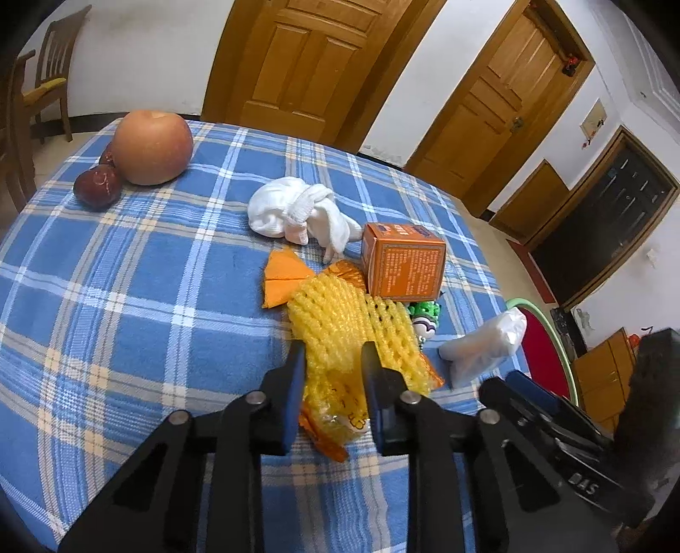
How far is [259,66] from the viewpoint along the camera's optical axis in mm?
1103

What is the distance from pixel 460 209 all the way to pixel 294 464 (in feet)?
7.638

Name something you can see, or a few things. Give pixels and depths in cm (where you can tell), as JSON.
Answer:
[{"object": "crumpled white cloth", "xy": [293, 210], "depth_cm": 17.0}, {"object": "worktop", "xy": [127, 272], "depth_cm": 12.7}, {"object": "dark red fruit", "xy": [97, 187]}, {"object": "orange cardboard box", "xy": [404, 265], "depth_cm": 16.0}, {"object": "big orange-brown fruit", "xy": [151, 146], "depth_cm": 14.1}, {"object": "crinkled orange-and-clear snack wrapper", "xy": [329, 430]}]

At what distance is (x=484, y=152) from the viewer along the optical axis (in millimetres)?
1769

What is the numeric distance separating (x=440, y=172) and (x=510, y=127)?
79.2 centimetres

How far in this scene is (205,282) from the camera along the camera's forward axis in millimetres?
149

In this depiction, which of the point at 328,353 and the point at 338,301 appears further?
the point at 338,301

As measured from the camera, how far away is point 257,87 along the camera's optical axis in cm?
122.2

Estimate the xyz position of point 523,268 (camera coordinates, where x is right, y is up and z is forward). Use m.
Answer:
(1.755, 0.121, 2.000)

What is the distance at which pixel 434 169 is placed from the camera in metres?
1.892

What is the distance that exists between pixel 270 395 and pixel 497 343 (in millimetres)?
133

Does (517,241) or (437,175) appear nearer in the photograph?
(437,175)

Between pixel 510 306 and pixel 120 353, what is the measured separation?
1.406ft

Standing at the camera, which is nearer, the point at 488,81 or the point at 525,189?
the point at 488,81

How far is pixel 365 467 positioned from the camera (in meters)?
0.120

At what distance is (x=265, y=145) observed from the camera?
274mm

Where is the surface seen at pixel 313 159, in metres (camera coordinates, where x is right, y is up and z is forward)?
(-0.029, 0.147, 0.292)

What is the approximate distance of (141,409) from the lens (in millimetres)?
91
